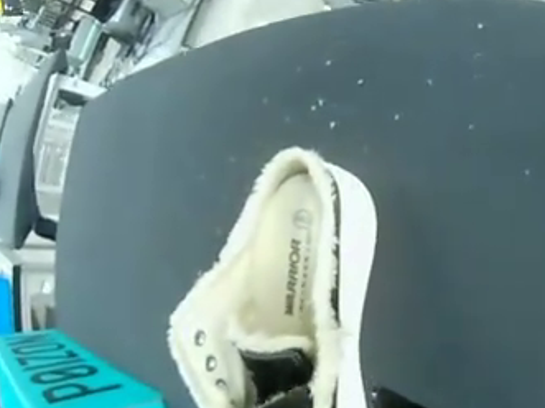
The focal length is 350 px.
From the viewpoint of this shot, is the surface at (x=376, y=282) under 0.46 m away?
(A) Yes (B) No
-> A
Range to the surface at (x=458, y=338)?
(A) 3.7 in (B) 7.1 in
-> B
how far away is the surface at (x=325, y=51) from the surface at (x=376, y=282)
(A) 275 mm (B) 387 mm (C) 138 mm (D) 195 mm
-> D
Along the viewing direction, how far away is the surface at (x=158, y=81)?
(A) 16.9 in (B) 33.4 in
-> A
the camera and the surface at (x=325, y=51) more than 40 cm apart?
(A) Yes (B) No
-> B
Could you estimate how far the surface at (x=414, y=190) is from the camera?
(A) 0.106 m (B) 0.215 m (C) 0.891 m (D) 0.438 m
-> B
